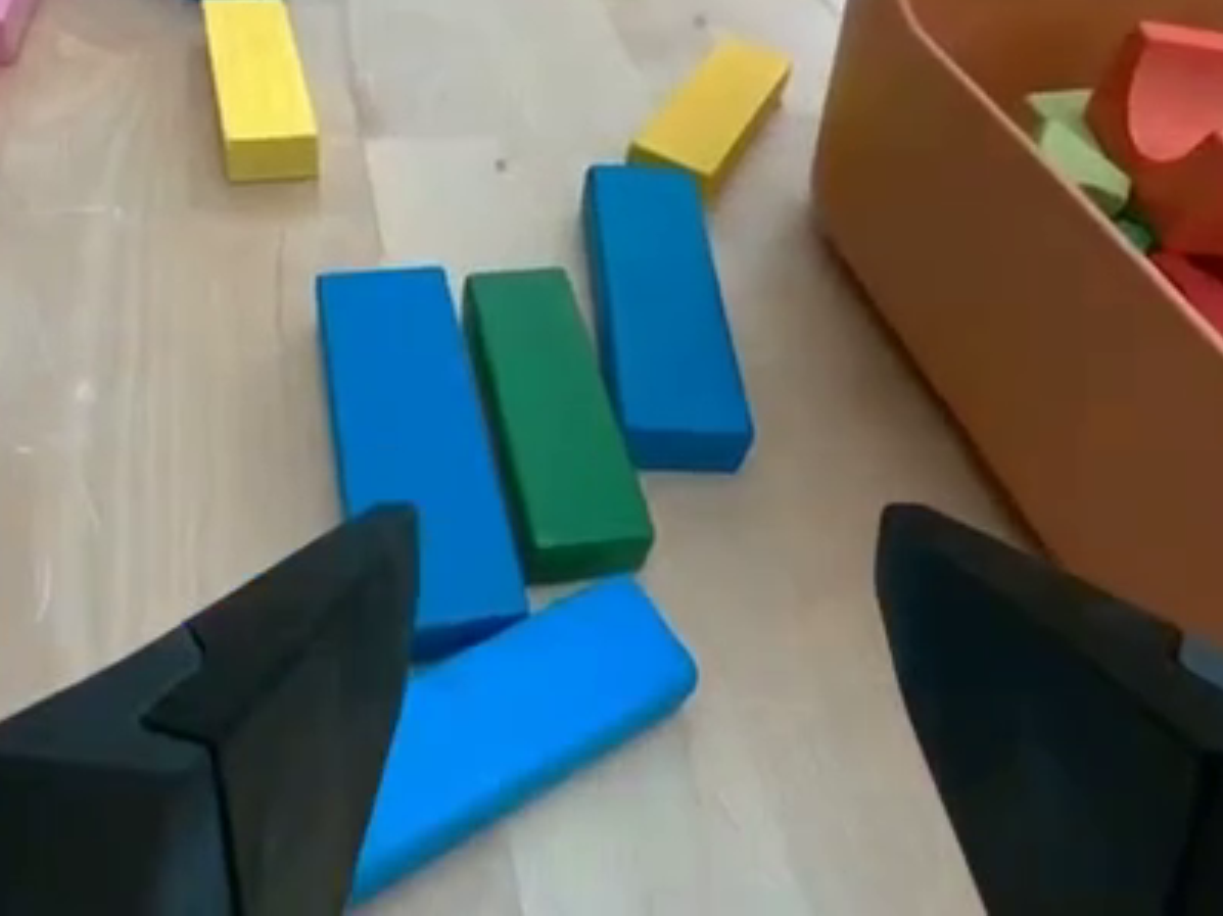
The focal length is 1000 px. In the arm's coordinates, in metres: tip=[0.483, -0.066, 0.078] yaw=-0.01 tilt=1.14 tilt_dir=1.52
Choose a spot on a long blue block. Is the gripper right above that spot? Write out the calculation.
Long blue block: pixel (544, 696)
Spot straight below the gripper: (576, 818)
Gap right in the picture ≈ -0.007 m
Gap up in the picture ≈ 0.014 m
Picture right, in the arm's axes = (cos(yaw), sin(yaw)) = (cos(-0.01), sin(-0.01)) = (1.000, -0.010)
Picture up, in the arm's axes = (-sin(yaw), cos(yaw)) = (0.010, 1.000)
Move = gap right · picture right + gap up · picture up = -0.007 · (1.000, -0.010) + 0.014 · (0.010, 1.000) = (-0.007, 0.014) m
New position = tip + move = (0.483, -0.066) + (-0.007, 0.014) = (0.476, -0.052) m
Distance to move = √((-0.007)² + 0.014²) = 0.016 m
Lined up (within 0.02 m)? 0.016 < 0.02, so yes
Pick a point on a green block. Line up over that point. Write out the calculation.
Green block: pixel (559, 439)
Spot straight below the gripper: (576, 818)
Gap right in the picture ≈ -0.004 m
Gap up in the picture ≈ 0.069 m
Picture right, in the arm's axes = (cos(yaw), sin(yaw)) = (cos(-0.01), sin(-0.01)) = (1.000, -0.010)
Picture up, in the arm's axes = (-sin(yaw), cos(yaw)) = (0.010, 1.000)
Move = gap right · picture right + gap up · picture up = -0.004 · (1.000, -0.010) + 0.069 · (0.010, 1.000) = (-0.003, 0.069) m
New position = tip + move = (0.483, -0.066) + (-0.003, 0.069) = (0.480, 0.003) m
Distance to move = √((-0.003)² + 0.069²) = 0.069 m
Lined up to begin with (within 0.02 m)? 0.069 ≥ 0.02, so no
